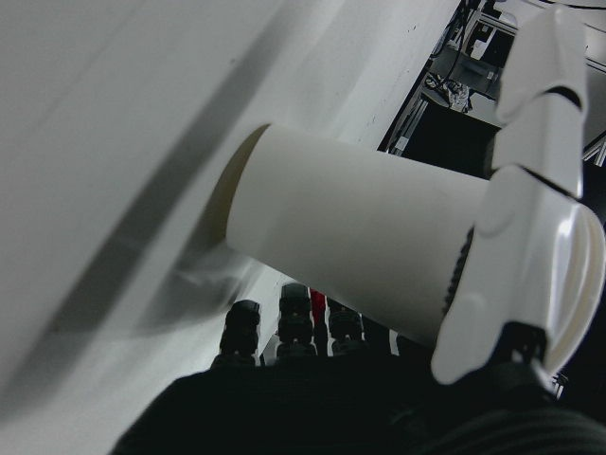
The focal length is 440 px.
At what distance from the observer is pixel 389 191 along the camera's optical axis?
129mm

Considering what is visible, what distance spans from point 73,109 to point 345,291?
0.290 ft

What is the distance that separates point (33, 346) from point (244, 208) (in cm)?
7.5

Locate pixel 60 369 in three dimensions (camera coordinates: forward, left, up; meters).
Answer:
(0.118, 0.066, -0.037)

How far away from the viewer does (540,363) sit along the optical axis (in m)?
0.074

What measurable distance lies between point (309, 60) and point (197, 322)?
128 millimetres

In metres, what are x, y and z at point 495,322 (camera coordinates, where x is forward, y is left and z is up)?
(0.076, -0.033, -0.016)

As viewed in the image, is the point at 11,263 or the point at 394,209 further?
the point at 394,209

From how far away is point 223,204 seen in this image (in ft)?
0.549

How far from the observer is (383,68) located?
324mm

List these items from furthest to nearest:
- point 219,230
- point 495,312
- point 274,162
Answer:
point 219,230 → point 274,162 → point 495,312

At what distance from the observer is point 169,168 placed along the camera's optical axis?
0.120m

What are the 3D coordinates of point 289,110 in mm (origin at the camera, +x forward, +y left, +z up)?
(184, 6, 50)

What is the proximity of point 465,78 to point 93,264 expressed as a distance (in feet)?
4.020

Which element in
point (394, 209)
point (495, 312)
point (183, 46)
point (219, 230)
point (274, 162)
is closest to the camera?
point (495, 312)

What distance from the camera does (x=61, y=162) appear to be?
0.274 feet

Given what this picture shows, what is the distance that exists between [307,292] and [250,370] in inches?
4.08

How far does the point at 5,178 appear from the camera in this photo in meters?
0.074

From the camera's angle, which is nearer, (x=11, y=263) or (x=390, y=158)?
(x=11, y=263)

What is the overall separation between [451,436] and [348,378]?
26mm

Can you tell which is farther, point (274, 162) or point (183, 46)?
point (274, 162)

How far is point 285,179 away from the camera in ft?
0.483

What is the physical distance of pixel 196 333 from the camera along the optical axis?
0.704 feet
